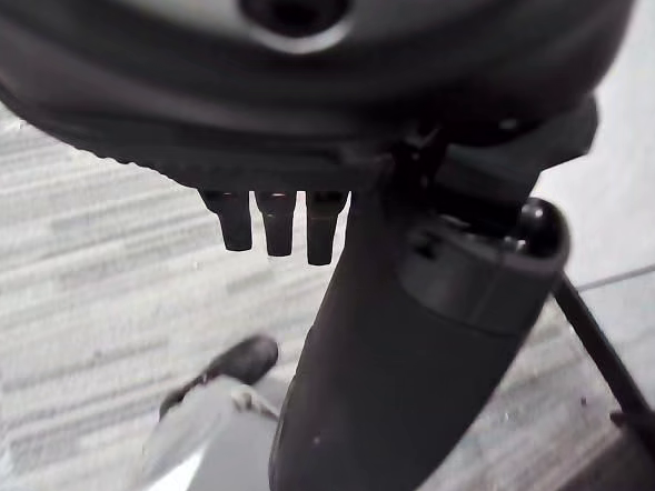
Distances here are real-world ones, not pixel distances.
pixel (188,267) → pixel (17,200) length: 12.7 in
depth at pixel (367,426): 2.7 in
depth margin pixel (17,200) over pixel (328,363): 20.4 in
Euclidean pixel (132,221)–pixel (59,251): 5.0 in
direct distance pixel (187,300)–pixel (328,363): 23.2 in
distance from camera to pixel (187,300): 23.5 in
